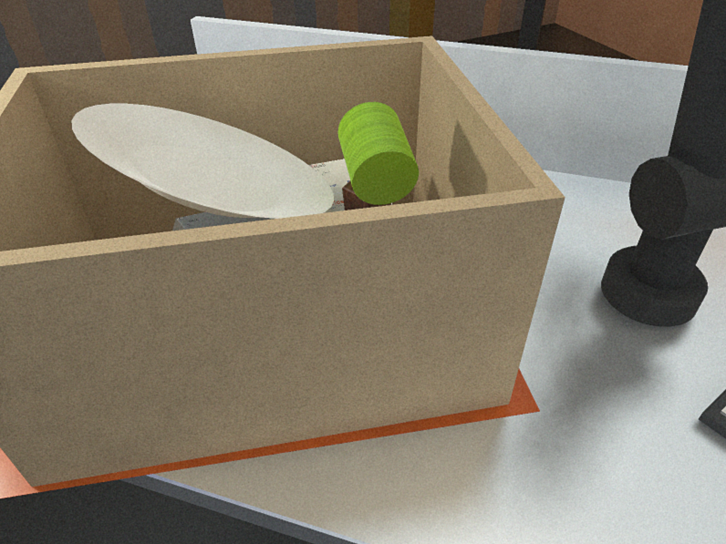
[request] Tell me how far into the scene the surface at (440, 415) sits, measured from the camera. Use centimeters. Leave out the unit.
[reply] 49.5
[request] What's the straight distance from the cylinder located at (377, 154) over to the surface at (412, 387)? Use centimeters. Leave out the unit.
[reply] 18.8
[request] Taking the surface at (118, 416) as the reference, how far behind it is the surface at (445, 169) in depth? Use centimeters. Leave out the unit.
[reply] 13.6
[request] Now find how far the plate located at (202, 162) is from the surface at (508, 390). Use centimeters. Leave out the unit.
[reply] 33.2
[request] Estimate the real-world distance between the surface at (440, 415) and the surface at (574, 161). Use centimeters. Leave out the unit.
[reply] 58.0
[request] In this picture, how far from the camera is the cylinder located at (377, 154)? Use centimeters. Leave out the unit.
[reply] 43.5
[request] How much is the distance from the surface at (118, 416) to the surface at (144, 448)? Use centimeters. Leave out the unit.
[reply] 4.6
